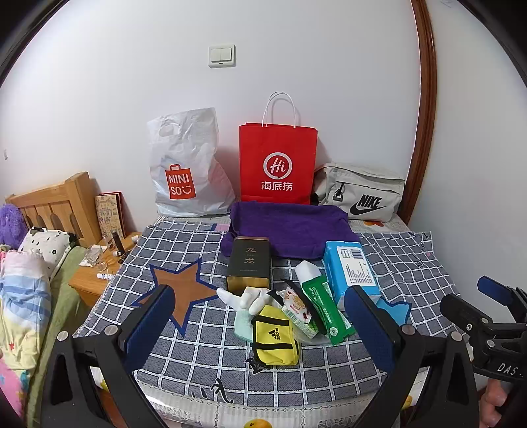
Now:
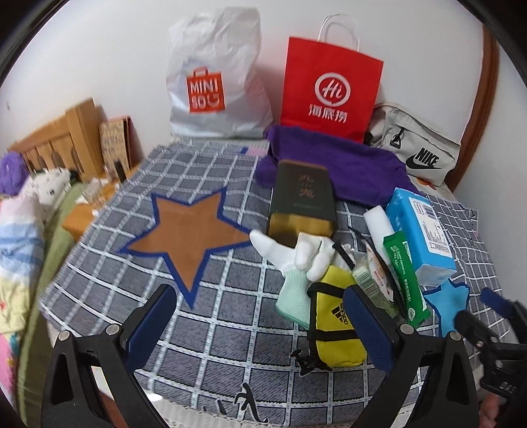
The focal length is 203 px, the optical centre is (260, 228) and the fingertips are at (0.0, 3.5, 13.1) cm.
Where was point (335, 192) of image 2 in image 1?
[277, 254]
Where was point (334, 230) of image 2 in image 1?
[270, 283]
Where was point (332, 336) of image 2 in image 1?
[268, 347]
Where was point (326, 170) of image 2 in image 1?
[268, 240]
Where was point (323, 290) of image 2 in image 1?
[260, 320]
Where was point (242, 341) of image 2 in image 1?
[215, 354]
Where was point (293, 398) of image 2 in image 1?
[249, 388]
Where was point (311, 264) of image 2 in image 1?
[250, 305]
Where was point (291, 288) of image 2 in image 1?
[242, 320]
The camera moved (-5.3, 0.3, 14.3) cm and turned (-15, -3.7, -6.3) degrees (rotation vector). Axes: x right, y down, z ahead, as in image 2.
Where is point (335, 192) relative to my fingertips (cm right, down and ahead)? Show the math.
Match in image 1: (277, 254)
Lens distortion: too large to triangulate
Depth by eye ~ 31.9 cm
Right of the camera ~ 12.6 cm
Down from the camera ~ -6.1 cm
From the fingertips = (right, down, depth) - fingertips = (12.6, -6.1, 31.9) - (0.0, 3.5, 13.1) = (12.6, -9.6, 18.8) cm
Between the fingers? no
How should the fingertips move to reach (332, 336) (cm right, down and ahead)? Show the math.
Match in image 1: (268, 347)
Lens distortion: too large to triangulate
Depth by eye ~ 16.4 cm
Right of the camera ~ 6.9 cm
Down from the camera ~ 10.2 cm
From the fingertips = (right, down, depth) - fingertips = (6.9, 10.2, 16.4) - (0.0, 3.5, 13.1) = (6.9, 6.7, 3.3) cm
Between the fingers? no
